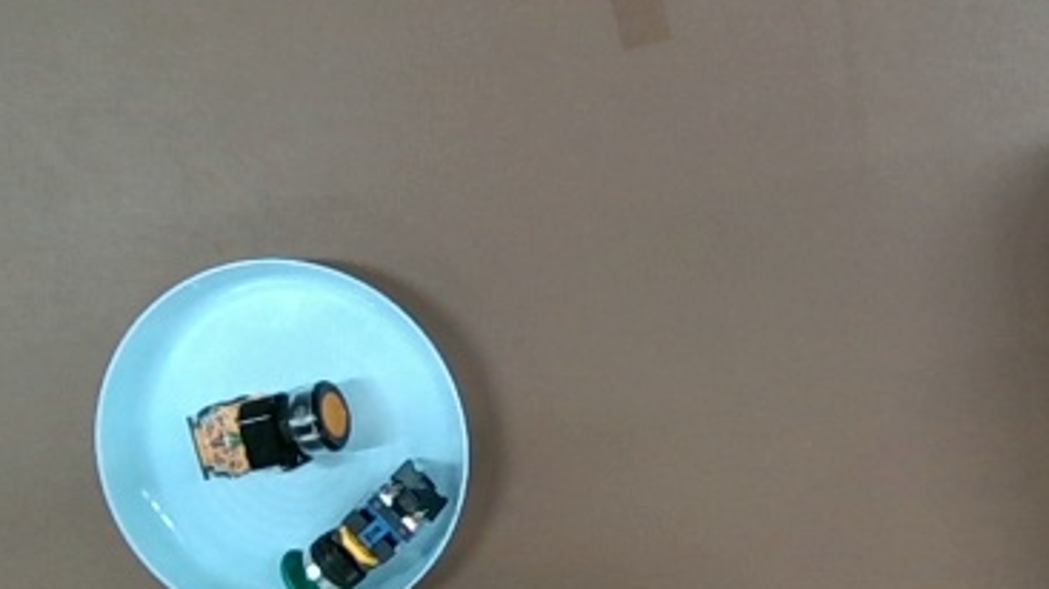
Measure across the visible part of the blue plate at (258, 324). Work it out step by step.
Actual size ≈ 18.4 cm
Edges: (98, 446), (467, 446)
Size in pixels = 467 - 98 = 369 px
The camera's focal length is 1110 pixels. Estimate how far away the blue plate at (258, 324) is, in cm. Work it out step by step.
Depth = focal length * actual size / size in pixels = 1110 * 18.4 / 369 = 55.3 cm
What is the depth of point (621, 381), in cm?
54.3
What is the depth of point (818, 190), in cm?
52.7
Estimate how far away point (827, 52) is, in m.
0.519
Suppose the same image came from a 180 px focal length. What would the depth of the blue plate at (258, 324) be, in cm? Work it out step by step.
Depth = focal length * actual size / size in pixels = 180 * 18.4 / 369 = 9.0 cm
